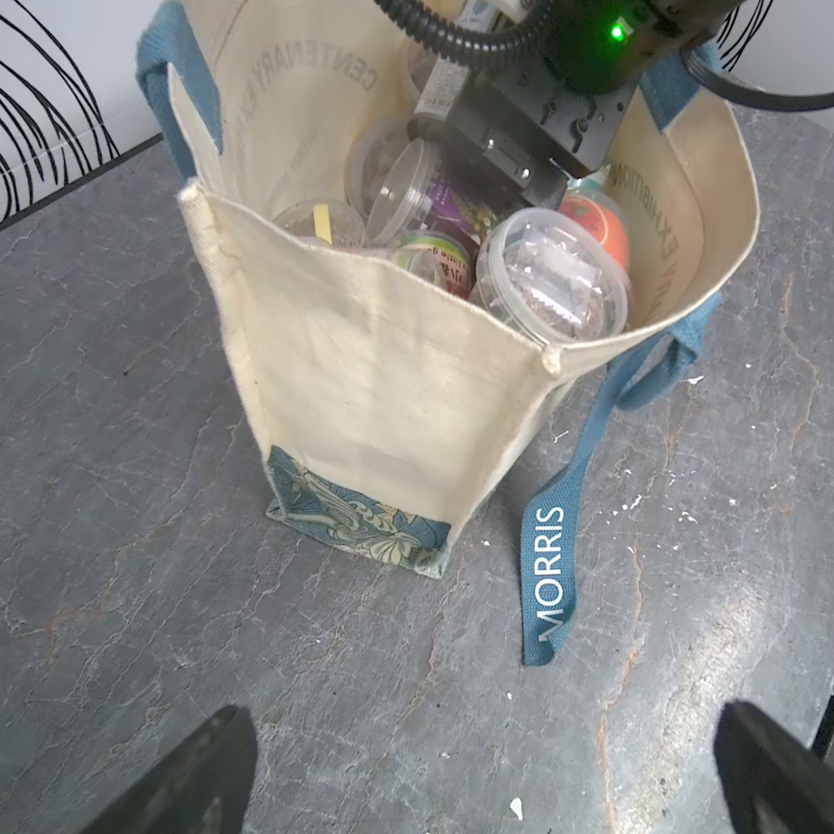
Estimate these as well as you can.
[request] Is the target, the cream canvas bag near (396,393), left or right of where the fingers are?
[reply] left
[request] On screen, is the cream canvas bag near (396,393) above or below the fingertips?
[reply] above
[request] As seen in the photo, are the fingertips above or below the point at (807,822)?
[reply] above
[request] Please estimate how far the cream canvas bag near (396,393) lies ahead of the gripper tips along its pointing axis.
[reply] approx. 0.12 meters
